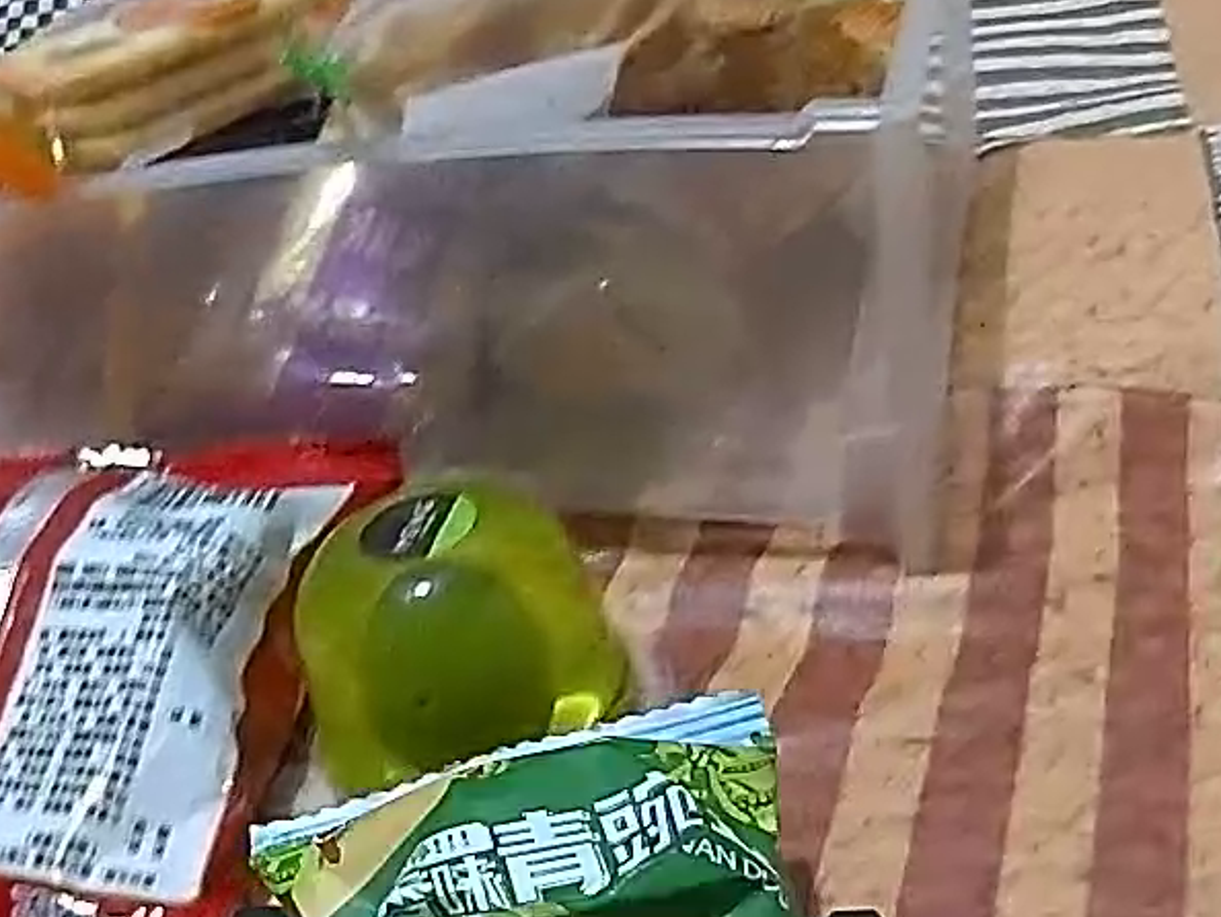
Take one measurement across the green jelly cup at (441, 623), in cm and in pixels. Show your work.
True size ≈ 4.2 cm
Edge pixels: (302, 666), (591, 578)
Size in the image = √((591 - 302)² + (666 - 578)²) = 302 px
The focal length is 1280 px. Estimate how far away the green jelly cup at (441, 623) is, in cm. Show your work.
Distance from the camera = focal length · true size / size in the image = 1280 · 4.2 / 302 = 17.8 cm
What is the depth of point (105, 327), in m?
0.218
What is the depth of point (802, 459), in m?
0.194
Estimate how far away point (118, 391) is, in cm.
23.1
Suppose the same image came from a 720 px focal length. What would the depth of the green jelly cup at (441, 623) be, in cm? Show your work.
Distance from the camera = focal length · true size / size in the image = 720 · 4.2 / 302 = 10.0 cm
